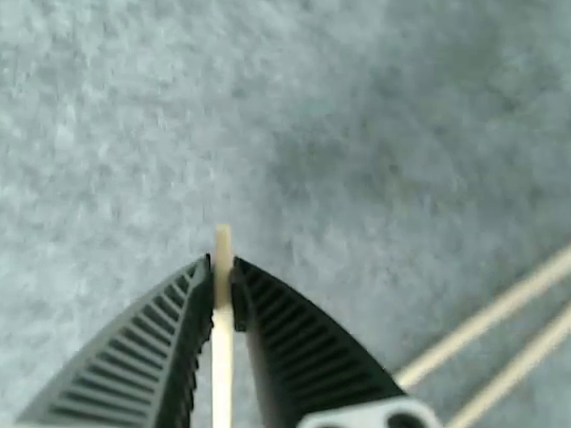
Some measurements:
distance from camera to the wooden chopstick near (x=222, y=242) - 13.9 cm.
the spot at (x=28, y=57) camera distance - 14.8 cm.
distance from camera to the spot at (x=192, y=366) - 10.4 cm.
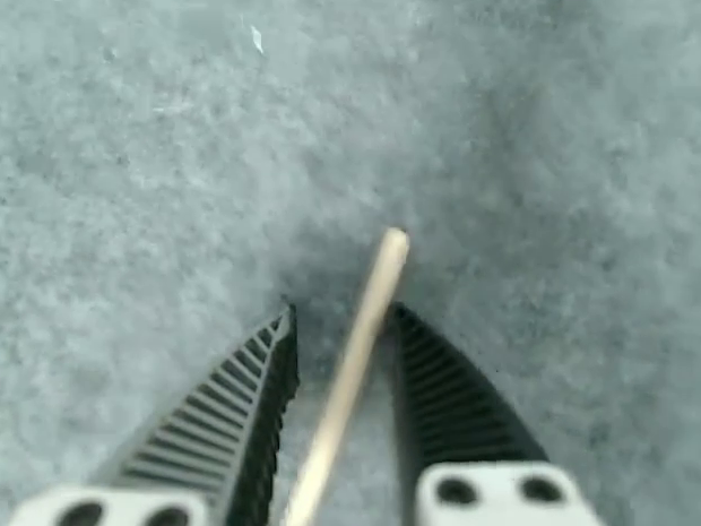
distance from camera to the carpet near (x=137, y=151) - 12.7 cm.
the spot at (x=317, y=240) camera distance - 13.2 cm.
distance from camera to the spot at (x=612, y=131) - 12.7 cm.
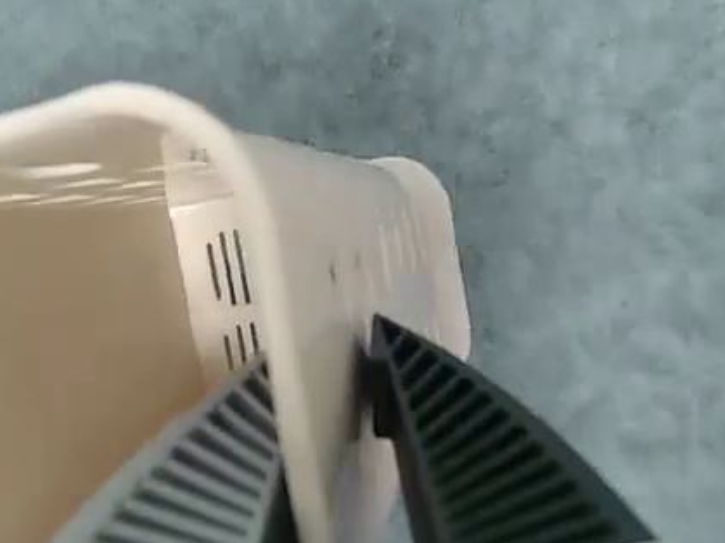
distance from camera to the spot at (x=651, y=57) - 27.0 cm.
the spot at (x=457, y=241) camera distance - 26.4 cm.
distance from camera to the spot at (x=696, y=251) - 26.0 cm.
